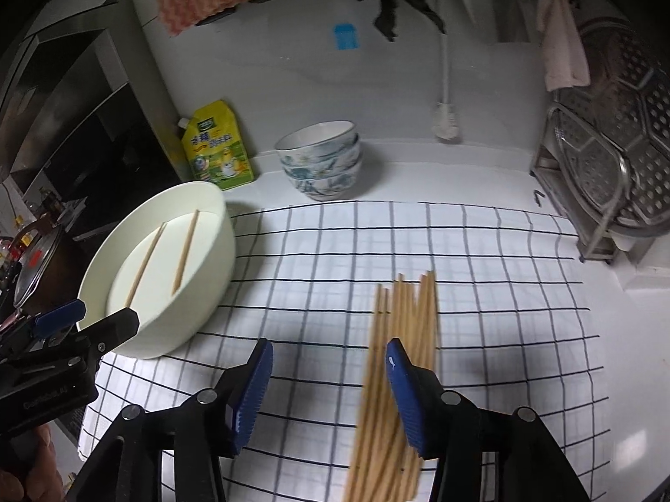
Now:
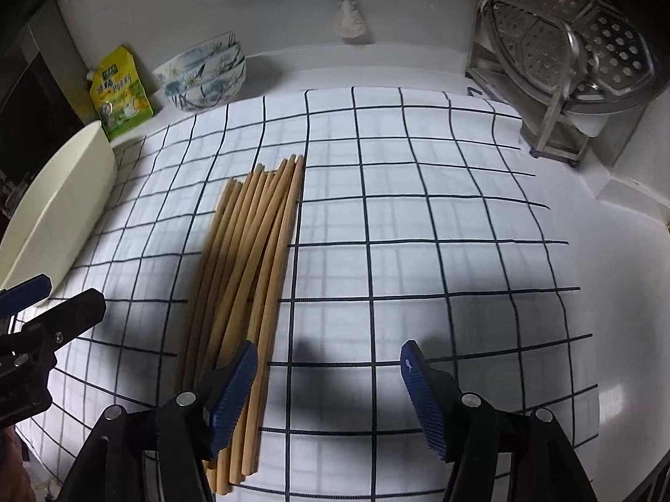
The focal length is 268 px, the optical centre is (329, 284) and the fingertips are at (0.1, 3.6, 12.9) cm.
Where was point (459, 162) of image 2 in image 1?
[535, 278]
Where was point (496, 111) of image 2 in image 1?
[561, 232]
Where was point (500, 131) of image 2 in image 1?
[561, 247]
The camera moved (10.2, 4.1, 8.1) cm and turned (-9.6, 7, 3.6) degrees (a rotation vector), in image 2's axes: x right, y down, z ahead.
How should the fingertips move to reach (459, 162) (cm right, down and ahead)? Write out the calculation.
Same point in image 1: (535, 278)
Lens distortion: too large to triangulate
Depth ≈ 19.7 cm
Right of the camera ≈ 11.4 cm
Down from the camera ≈ -10.8 cm
Offset = (right, down, depth) − fingertips = (11.4, -10.8, 19.7) − (0.1, 3.6, 12.9) = (11.3, -14.4, 6.8) cm
If I closed now, would that point be between the fingertips? no
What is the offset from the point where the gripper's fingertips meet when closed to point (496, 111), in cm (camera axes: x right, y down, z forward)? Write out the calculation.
Same point in image 1: (561, 232)
Lens distortion: too large to triangulate
Depth ≈ 18.2 cm
Right of the camera ≈ 16.4 cm
Down from the camera ≈ -17.0 cm
Offset = (right, down, depth) − fingertips = (16.4, -17.0, 18.2) − (0.1, 3.6, 12.9) = (16.3, -20.6, 5.3) cm
If I closed now, would that point be between the fingertips? no
